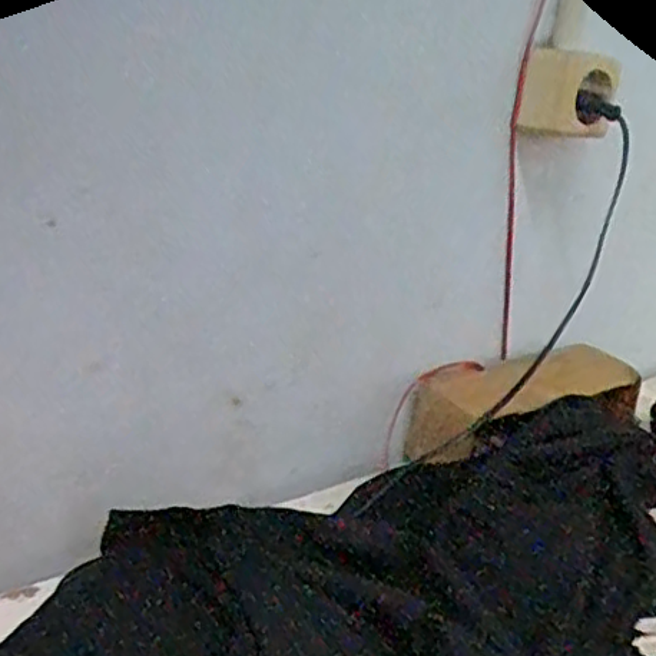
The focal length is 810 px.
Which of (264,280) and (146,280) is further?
(264,280)

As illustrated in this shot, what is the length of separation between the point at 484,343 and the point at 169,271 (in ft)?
1.025

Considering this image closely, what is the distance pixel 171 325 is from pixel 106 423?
85mm

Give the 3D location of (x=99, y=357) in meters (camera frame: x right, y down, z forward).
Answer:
(-0.138, 0.018, 0.486)

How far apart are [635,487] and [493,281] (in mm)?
203

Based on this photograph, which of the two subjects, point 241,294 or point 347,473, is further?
point 347,473

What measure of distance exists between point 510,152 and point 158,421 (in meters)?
0.331

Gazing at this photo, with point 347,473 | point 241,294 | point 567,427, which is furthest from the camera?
point 347,473

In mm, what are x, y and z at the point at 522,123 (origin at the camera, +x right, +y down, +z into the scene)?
(145, -153, 620)

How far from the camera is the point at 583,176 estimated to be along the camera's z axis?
0.668m

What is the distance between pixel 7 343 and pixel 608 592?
361mm

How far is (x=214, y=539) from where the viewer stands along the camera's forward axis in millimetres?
388

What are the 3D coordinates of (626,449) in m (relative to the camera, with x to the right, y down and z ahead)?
(0.209, 0.085, 0.573)

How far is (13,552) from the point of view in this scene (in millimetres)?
544

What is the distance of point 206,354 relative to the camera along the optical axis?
1.752 ft

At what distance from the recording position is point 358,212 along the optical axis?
1.864 ft

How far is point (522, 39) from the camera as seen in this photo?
23.25 inches

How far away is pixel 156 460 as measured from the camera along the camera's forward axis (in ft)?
1.862

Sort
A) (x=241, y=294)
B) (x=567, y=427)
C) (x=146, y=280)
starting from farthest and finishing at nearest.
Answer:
1. (x=567, y=427)
2. (x=241, y=294)
3. (x=146, y=280)

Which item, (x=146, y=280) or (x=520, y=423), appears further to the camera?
(x=520, y=423)

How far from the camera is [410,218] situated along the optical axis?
0.600m

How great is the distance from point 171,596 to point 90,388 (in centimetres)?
16.7

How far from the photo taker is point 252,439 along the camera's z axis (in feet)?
1.940
